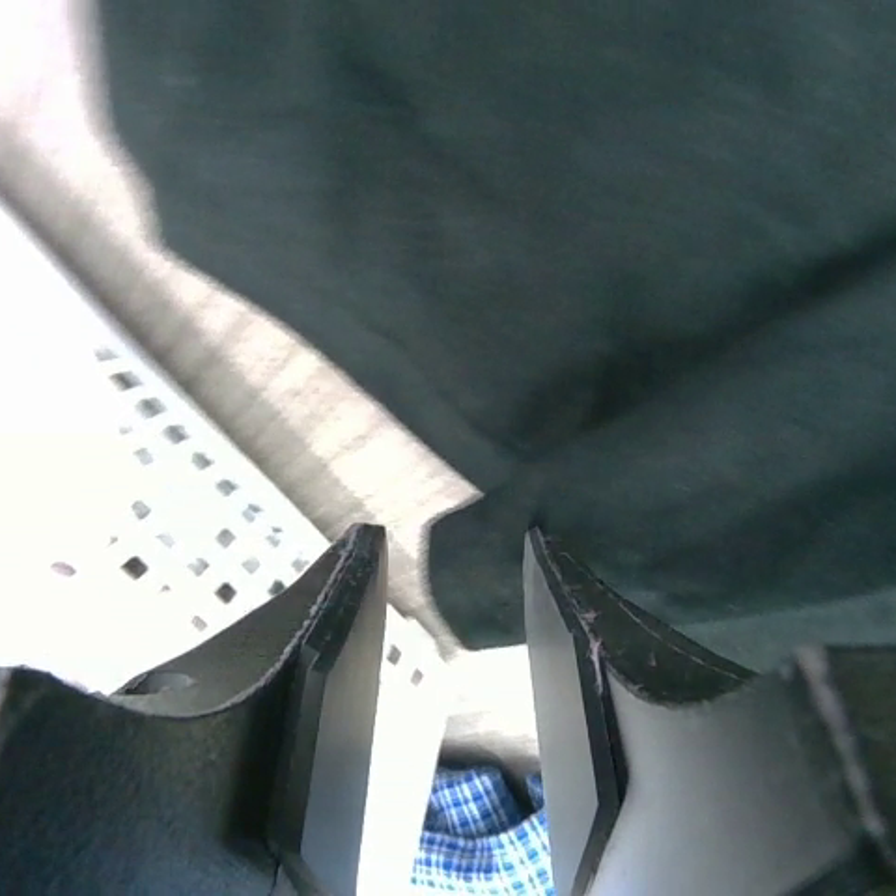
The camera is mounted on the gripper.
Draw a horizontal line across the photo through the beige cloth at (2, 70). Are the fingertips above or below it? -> below
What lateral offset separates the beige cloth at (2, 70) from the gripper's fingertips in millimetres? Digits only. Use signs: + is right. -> -121
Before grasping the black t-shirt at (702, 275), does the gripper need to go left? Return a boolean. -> false
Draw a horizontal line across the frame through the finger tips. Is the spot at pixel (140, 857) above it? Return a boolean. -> false
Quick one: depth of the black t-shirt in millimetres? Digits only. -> 138
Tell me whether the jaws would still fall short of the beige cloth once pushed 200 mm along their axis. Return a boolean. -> false
